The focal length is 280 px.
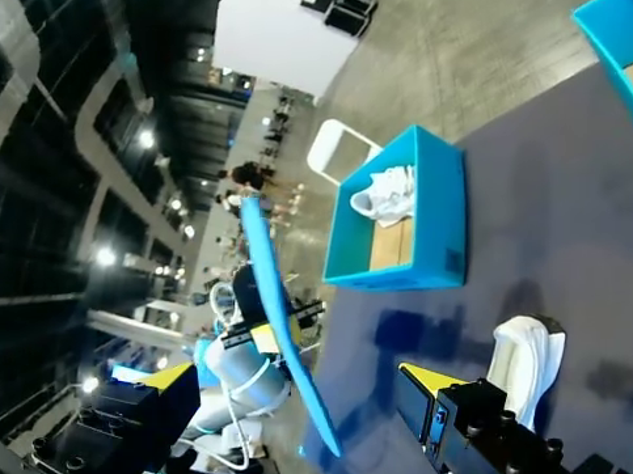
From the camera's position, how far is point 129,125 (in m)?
5.052

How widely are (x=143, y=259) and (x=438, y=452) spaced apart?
7822mm

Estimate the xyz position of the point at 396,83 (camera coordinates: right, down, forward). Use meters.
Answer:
(0.897, -1.724, 2.639)

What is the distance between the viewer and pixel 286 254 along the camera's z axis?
517.0 centimetres

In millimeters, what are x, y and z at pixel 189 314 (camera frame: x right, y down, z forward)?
(-3073, 1840, 5982)

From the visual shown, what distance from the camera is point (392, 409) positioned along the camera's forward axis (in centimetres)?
52.1

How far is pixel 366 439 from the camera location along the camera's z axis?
55.1 centimetres

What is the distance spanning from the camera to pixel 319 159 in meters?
1.949

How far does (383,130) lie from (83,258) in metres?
6.254

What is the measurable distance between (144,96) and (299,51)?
3.860 metres

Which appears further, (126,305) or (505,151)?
(126,305)

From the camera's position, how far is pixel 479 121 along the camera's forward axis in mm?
1432

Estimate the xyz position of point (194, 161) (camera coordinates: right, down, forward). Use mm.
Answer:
(-3459, -2259, 7237)

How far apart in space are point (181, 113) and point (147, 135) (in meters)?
1.177

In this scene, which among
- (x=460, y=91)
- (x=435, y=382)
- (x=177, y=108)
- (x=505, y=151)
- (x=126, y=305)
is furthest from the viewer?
(x=177, y=108)

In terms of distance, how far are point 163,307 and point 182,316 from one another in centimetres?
57.8

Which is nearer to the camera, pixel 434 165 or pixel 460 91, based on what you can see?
pixel 434 165

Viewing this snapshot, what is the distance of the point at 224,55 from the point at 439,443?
6621 mm

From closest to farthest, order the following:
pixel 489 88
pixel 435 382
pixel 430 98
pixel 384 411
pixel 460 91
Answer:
pixel 435 382
pixel 384 411
pixel 489 88
pixel 460 91
pixel 430 98

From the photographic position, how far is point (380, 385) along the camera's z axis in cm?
59.3

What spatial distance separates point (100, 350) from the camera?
4928 millimetres

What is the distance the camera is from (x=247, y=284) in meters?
0.342

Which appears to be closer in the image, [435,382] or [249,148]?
[435,382]
